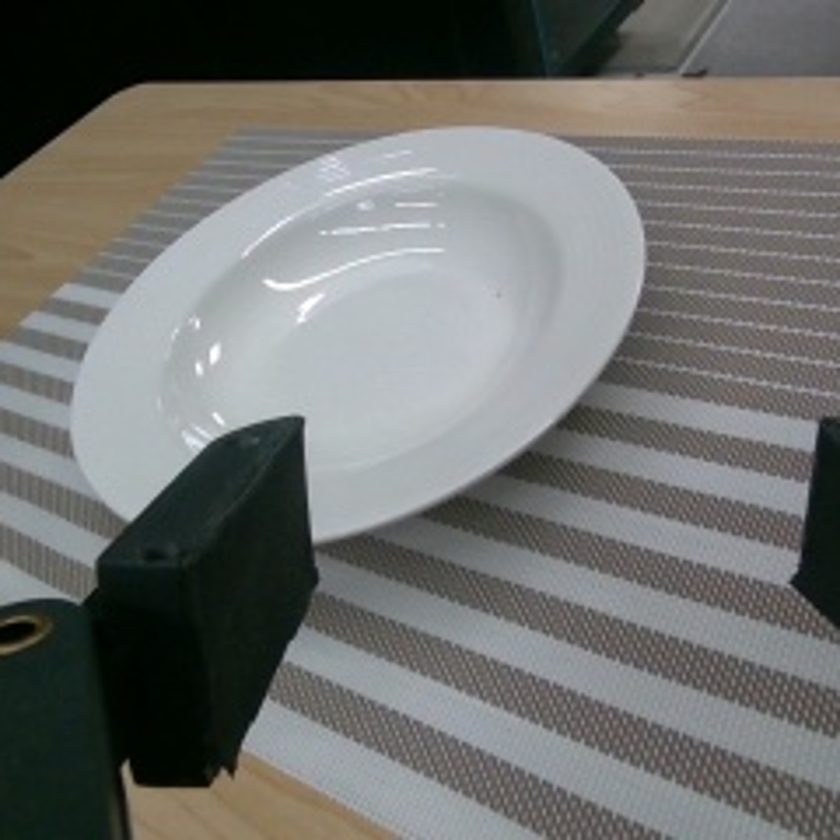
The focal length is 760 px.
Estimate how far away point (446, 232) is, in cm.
31.5
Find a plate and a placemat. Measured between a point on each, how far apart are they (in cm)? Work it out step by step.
Plate: pixel (397, 299), depth ~ 30.9 cm
Placemat: pixel (565, 673), depth ~ 19.9 cm
Offset in the image plane ~ 12.9 cm
Depth offset = 30.9 - 19.9 = 11.0 cm
Distance = sqrt(offset in the image plane**2 + depth offset**2) = sqrt(12.9**2 + 11.0**2) = 17.0 cm
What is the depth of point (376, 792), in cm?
19.2
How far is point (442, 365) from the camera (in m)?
0.280
